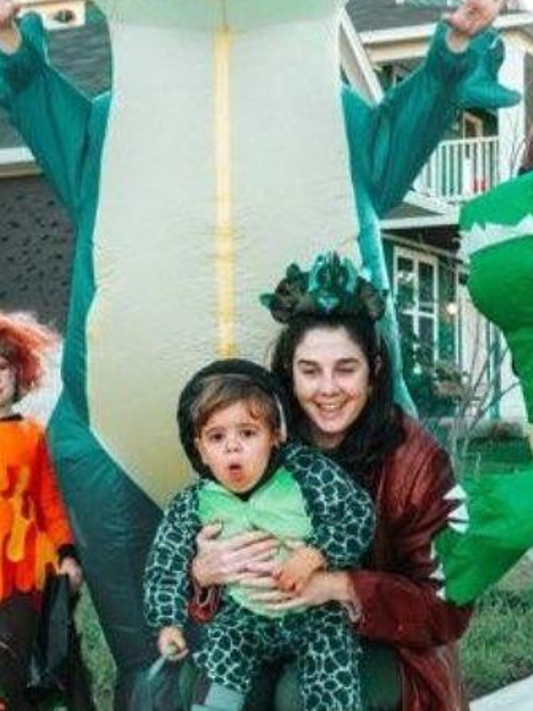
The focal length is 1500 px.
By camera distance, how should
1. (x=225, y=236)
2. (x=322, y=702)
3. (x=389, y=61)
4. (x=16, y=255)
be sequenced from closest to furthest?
1. (x=322, y=702)
2. (x=225, y=236)
3. (x=16, y=255)
4. (x=389, y=61)

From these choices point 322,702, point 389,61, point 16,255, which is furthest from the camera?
point 389,61

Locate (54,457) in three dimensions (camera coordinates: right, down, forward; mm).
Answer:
(-533, 256, 3826)

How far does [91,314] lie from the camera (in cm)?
368

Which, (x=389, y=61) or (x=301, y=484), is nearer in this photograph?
(x=301, y=484)

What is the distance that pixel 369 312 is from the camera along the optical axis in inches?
126

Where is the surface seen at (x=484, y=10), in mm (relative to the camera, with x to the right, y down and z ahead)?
(515, -817, 3499)

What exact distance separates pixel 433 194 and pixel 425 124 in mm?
14516

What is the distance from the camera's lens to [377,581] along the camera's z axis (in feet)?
9.81

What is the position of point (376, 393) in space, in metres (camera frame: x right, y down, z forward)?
(0.24, 0.08, 3.21)

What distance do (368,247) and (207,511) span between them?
3.09ft

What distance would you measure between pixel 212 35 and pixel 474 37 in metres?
0.64

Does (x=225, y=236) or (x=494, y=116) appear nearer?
(x=225, y=236)

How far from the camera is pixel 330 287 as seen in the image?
319 centimetres

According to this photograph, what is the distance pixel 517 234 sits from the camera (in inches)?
105

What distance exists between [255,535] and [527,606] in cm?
433

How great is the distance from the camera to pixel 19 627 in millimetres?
3943

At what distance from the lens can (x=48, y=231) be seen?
42.7 feet

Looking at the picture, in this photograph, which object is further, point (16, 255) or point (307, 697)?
point (16, 255)

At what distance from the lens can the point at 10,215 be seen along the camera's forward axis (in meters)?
13.2

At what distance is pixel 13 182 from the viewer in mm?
13175

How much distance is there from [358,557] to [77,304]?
1.12m

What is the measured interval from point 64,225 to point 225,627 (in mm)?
10260
